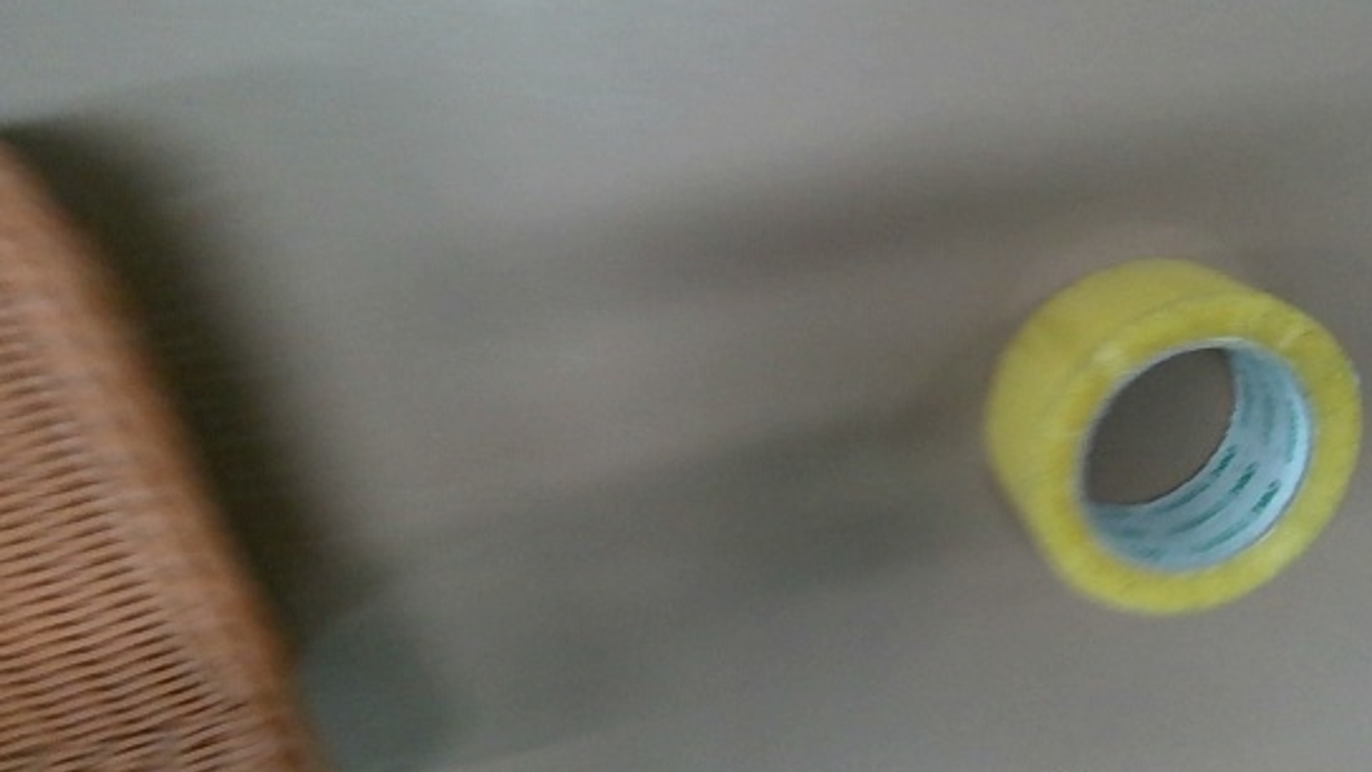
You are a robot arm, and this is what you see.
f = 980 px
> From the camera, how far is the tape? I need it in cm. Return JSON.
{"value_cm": 33.8}
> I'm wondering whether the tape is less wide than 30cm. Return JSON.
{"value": true}
